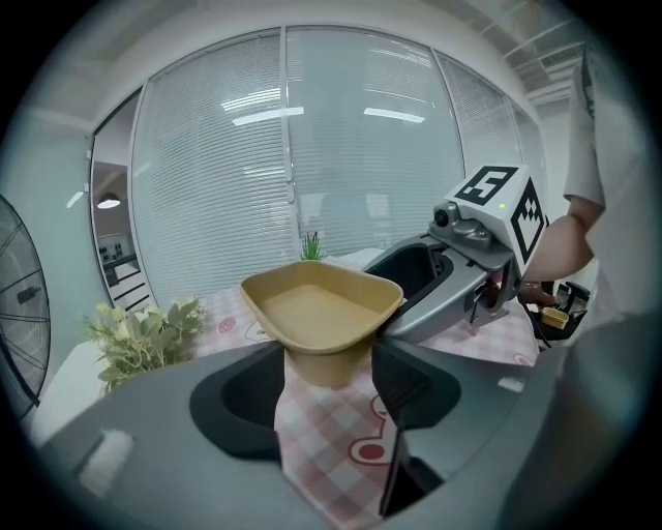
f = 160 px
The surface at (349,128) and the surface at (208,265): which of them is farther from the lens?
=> The surface at (208,265).
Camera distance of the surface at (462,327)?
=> 0.207 m.
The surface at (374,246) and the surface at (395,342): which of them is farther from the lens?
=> The surface at (374,246).
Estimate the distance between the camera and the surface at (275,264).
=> 0.776 m.
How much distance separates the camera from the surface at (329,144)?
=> 0.657 m.
